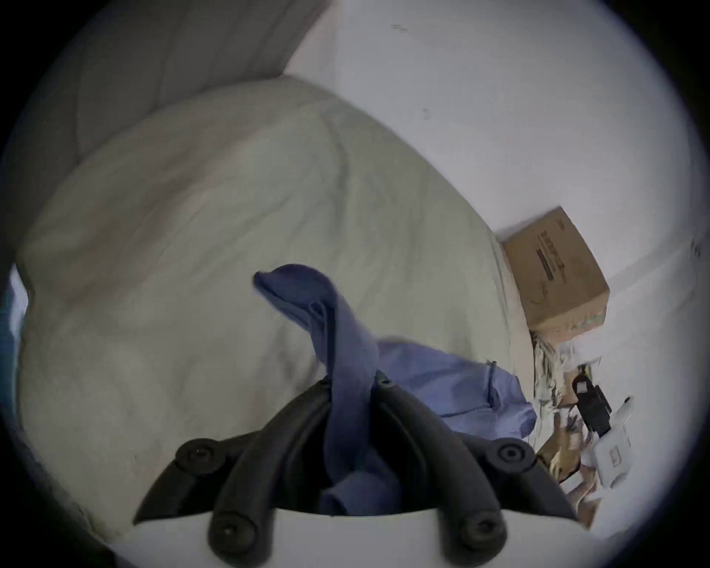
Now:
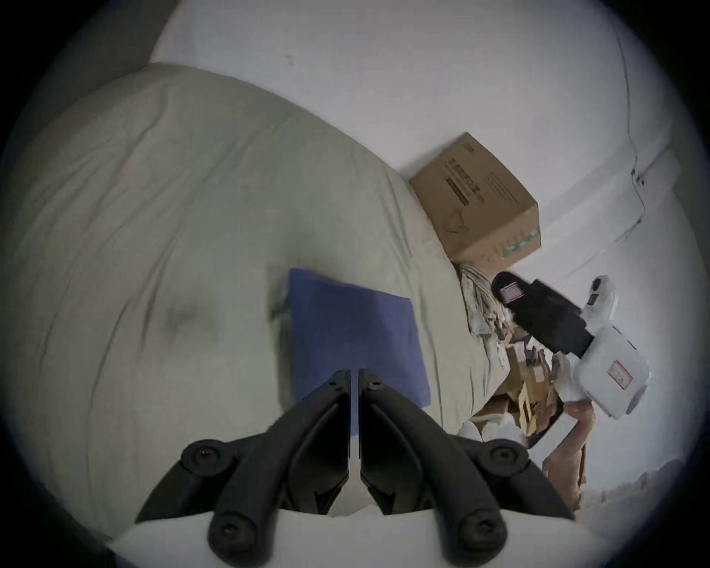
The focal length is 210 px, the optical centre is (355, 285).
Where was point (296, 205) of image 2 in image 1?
[452, 293]
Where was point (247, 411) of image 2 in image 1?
hidden
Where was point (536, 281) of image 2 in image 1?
[596, 385]
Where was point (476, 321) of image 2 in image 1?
[539, 388]
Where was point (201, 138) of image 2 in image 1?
[379, 207]
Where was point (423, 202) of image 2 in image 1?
[513, 268]
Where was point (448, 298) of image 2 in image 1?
[524, 369]
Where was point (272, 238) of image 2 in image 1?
[446, 327]
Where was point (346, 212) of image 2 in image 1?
[476, 296]
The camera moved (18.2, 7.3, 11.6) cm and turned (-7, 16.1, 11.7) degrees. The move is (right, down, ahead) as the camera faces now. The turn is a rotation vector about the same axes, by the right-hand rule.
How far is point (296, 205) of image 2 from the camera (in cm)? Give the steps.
Match in image 1: (452, 293)
Lens distortion: too large to triangulate
Depth by eye: about 34.2 cm
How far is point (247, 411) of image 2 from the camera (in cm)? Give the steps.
Match in image 1: hidden, so can't triangulate
Depth by eye: about 15.9 cm
